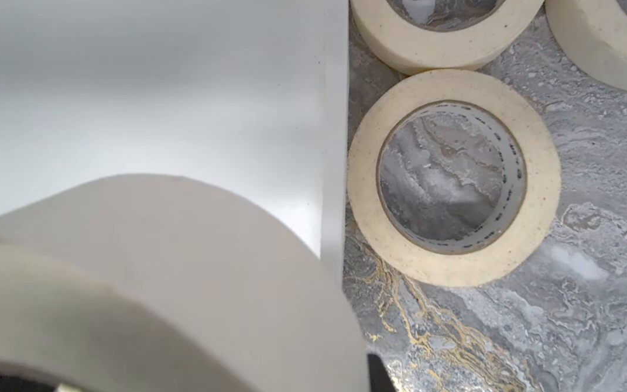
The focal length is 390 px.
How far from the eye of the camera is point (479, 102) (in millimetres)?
220

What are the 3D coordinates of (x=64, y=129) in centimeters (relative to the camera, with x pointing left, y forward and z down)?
(18.8, 29.5, -4.8)

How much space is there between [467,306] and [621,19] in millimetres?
178

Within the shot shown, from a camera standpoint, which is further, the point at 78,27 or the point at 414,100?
the point at 78,27

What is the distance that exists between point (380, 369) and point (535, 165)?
0.177 meters

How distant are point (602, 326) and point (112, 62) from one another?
36.9 centimetres

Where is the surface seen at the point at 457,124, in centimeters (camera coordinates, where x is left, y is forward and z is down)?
(-9.5, 25.5, -4.5)

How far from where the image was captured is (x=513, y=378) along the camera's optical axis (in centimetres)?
25.7

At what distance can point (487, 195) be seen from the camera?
0.833ft

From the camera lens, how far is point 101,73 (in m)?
0.289

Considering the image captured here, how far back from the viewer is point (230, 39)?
0.273m

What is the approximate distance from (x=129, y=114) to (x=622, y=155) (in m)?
0.331

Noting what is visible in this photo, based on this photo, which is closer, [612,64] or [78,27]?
[612,64]

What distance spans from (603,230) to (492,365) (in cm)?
10.4

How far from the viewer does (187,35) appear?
27.8cm

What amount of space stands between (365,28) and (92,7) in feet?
0.698

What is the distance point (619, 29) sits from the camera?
0.672 ft

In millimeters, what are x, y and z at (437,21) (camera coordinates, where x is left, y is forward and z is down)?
(-83, 254, -110)

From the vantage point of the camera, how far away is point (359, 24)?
233 millimetres

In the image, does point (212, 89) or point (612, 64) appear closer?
point (612, 64)

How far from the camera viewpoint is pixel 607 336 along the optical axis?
247 millimetres
